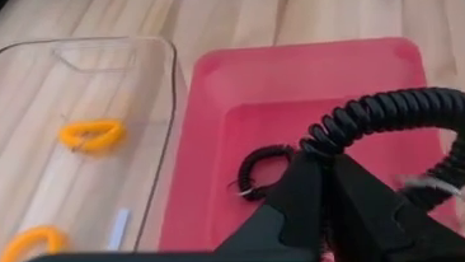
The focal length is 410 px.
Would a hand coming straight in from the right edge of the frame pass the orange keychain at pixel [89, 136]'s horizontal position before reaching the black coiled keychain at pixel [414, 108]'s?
No.
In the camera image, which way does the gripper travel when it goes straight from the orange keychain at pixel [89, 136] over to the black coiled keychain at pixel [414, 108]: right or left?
Right.
